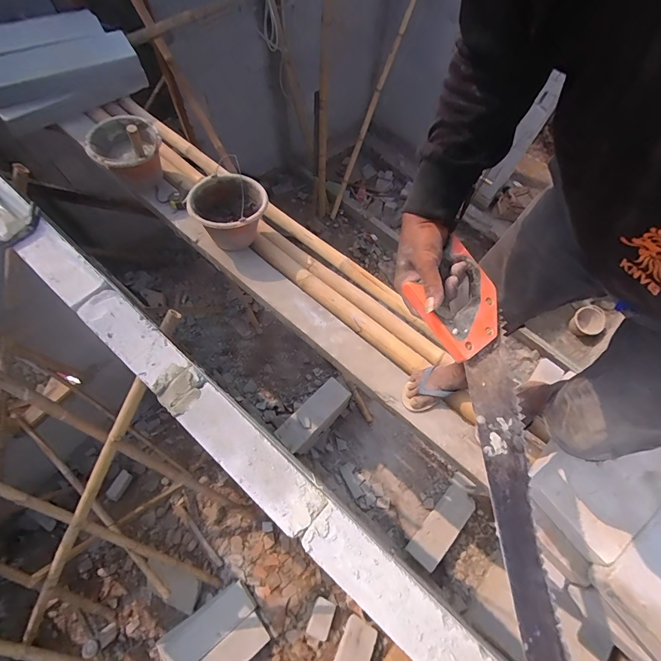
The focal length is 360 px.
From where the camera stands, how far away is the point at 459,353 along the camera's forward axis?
44.4 cm

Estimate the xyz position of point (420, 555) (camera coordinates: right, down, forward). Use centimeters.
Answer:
(60.4, 151.2, 244.3)

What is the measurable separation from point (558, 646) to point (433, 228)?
45.5 cm

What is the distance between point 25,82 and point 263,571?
9.069ft

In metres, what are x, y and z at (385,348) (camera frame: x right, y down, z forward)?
(0.179, 0.058, 1.191)

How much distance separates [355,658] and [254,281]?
230.8 centimetres

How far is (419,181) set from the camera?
0.44 m

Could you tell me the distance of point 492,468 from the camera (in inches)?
16.05

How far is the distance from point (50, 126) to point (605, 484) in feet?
7.12

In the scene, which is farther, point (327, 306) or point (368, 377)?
point (327, 306)

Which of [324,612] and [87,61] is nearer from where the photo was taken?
[87,61]

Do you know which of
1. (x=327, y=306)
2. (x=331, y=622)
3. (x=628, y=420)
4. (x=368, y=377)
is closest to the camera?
(x=628, y=420)

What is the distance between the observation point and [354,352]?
1.17m

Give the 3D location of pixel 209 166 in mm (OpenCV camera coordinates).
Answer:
(-512, -695, 1541)

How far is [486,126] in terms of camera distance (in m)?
0.40

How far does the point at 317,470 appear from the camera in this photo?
2.76m

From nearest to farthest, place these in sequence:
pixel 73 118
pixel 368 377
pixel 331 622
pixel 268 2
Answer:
pixel 368 377 < pixel 73 118 < pixel 268 2 < pixel 331 622

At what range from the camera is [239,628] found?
7.254 ft

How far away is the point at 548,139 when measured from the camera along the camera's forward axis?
576 millimetres

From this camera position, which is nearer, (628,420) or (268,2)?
(628,420)

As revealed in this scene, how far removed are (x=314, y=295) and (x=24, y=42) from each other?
1.32 metres

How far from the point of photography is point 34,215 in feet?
2.26

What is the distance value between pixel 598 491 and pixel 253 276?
3.671 ft
